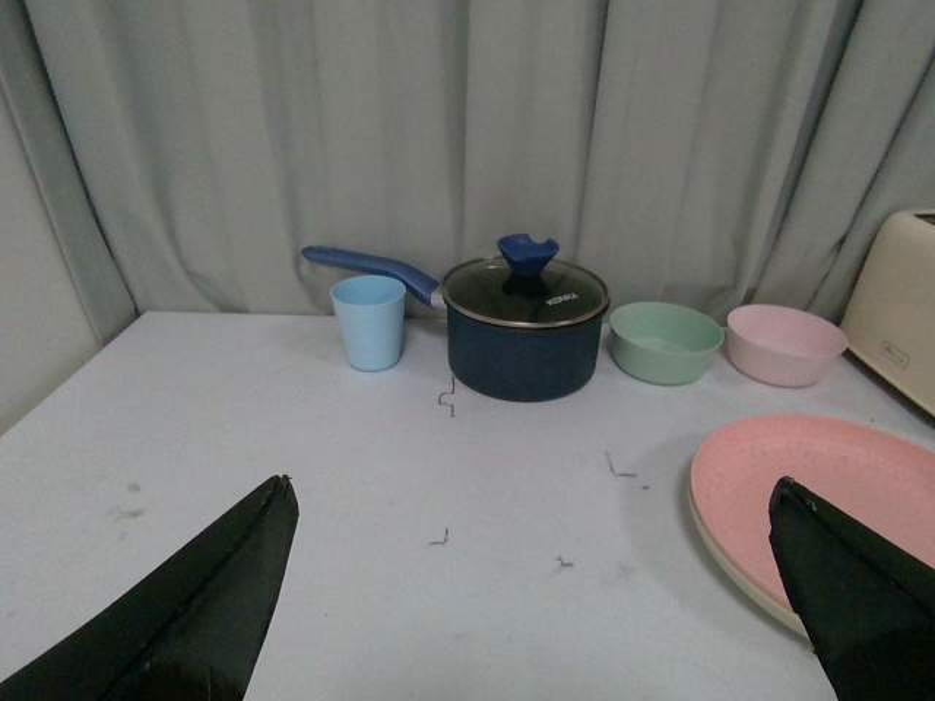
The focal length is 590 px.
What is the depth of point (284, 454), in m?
0.509
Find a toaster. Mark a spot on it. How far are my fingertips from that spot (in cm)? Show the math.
Where the fingertips would meet: at (518, 482), depth ≈ 10.2 cm
Toaster: at (887, 322), depth ≈ 60.5 cm
Ahead = object depth − fingertip depth = 60.5 − 10.2 = 50.3 cm
Right of the fingertips ≈ 43.2 cm
Down from the fingertips ≈ -6.0 cm
Straight-line distance = √(ahead² + right² + down²) = √(50.3² + 43.2² + (-6.0)²) = 66.6 cm
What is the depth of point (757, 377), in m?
0.618
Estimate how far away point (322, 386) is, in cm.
59.6
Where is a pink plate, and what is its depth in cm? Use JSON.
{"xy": [871, 473], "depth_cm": 47.4}
